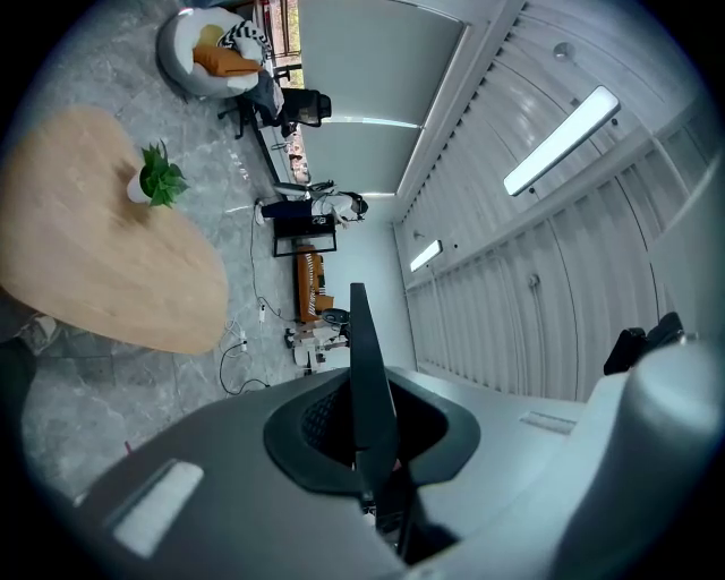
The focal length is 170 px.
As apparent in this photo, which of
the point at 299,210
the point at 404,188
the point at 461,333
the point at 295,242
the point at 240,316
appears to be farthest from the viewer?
the point at 404,188

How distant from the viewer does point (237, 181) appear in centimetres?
142.3

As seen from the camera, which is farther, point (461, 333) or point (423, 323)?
point (423, 323)

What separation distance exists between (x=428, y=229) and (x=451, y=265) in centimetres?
114.6

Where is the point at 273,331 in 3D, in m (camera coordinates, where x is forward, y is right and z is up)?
(2.212, -1.297, -0.643)

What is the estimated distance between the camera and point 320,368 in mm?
3629

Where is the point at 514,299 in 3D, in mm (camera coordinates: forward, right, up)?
(1488, 1613, -145)

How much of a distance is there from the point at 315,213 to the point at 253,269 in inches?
40.94

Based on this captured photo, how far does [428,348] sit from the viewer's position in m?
3.637

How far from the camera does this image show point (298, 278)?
371.1 centimetres

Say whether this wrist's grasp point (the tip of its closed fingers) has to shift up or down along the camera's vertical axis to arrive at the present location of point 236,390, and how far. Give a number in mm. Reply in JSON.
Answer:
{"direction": "down", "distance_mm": 861}

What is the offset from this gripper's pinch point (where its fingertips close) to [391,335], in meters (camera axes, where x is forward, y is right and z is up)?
(3.969, 0.643, -1.173)

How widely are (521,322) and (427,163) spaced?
2.860 meters

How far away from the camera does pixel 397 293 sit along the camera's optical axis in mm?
4298

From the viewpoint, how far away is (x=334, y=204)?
80.25 inches

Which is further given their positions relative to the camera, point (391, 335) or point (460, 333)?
point (391, 335)

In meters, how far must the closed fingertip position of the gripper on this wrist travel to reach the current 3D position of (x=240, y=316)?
1.843

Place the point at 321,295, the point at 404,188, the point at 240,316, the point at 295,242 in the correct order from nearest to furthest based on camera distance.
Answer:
the point at 240,316 < the point at 295,242 < the point at 404,188 < the point at 321,295

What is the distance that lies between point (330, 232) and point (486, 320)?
2601 millimetres

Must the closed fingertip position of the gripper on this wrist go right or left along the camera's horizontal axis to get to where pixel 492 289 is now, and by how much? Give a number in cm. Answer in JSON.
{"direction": "right", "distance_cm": 155.9}

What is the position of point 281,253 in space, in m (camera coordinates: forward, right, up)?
(2.596, -1.361, 0.540)

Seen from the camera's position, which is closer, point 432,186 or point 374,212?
point 432,186

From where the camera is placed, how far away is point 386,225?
4630mm

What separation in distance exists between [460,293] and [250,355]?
2894mm

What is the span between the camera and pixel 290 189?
1871 millimetres

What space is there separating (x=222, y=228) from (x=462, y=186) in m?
2.943

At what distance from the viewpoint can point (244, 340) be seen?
4.698ft
